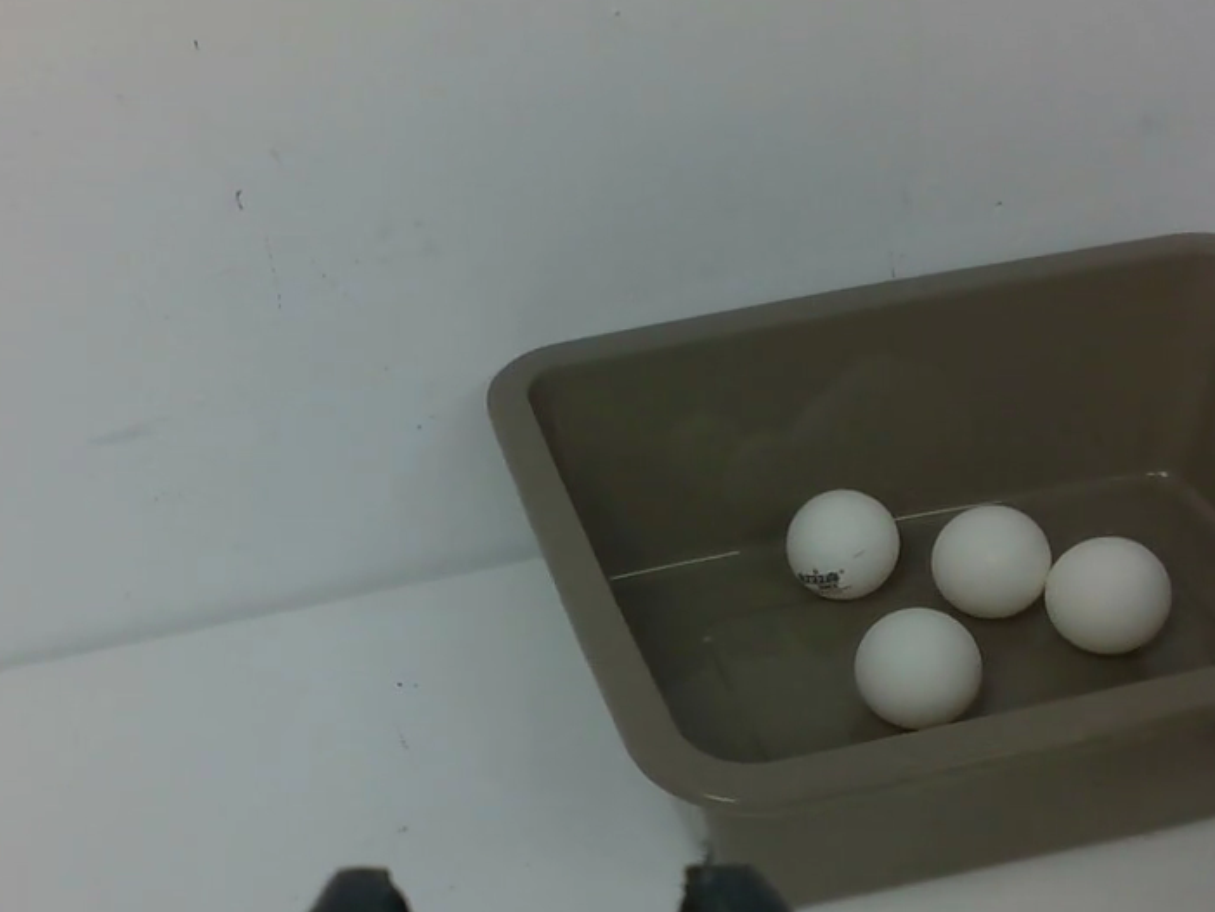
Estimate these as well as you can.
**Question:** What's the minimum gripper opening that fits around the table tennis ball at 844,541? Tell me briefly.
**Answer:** Looks like 3.9 centimeters.

